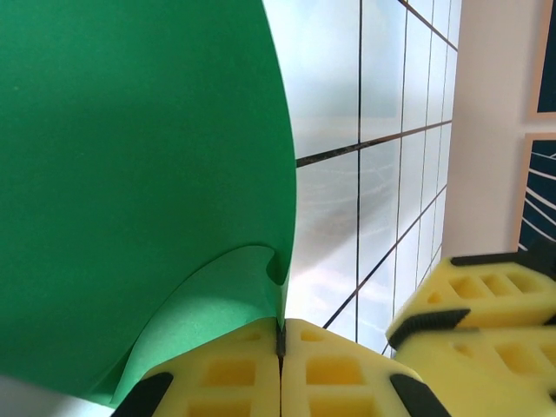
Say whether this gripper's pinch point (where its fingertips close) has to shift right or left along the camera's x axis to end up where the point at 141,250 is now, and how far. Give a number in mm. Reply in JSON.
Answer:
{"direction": "left", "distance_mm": 37}

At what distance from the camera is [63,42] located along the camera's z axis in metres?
0.068

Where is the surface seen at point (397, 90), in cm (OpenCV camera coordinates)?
(9.6, -9.5, 27.2)

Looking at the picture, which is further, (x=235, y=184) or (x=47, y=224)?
(x=235, y=184)

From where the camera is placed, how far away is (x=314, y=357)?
7.1 cm

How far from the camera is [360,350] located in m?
0.072

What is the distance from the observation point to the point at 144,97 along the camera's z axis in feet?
0.277

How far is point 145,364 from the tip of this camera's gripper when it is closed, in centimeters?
3.9

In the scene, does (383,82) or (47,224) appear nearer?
(47,224)

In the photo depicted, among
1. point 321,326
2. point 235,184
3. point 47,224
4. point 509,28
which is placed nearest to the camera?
point 47,224

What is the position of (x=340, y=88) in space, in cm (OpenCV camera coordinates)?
(3.4, -6.6, 18.4)

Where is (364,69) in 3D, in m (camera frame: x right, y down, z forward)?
(0.054, -0.086, 0.210)

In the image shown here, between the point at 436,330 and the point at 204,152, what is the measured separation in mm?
91

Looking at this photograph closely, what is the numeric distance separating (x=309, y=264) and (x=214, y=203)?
84 millimetres

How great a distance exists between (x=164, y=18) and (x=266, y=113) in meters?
0.046

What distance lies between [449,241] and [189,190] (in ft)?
2.024

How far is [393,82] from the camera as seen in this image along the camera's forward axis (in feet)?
0.855

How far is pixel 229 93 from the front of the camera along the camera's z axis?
0.105 m

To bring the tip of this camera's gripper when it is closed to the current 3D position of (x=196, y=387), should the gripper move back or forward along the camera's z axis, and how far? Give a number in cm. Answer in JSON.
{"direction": "back", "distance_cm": 3.4}

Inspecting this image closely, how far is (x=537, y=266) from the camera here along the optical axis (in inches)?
5.19

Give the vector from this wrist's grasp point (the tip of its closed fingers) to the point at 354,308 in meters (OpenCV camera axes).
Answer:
(0.055, 0.036, 0.151)

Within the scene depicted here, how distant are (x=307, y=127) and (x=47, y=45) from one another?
0.111 metres

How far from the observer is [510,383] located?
0.298ft

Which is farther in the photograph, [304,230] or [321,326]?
[321,326]

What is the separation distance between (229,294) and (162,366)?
0.049 metres

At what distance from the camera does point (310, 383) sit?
0.228ft

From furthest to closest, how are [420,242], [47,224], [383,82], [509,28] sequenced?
[509,28]
[420,242]
[383,82]
[47,224]
